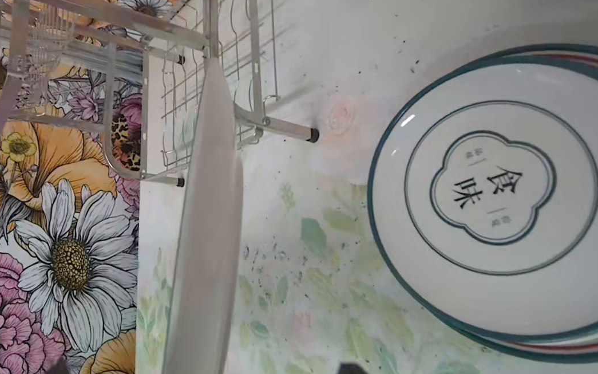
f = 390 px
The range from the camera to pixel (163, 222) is 71.5 cm.
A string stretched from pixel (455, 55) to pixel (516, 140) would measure 9.3 cm.
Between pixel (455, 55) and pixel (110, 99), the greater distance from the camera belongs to pixel (110, 99).
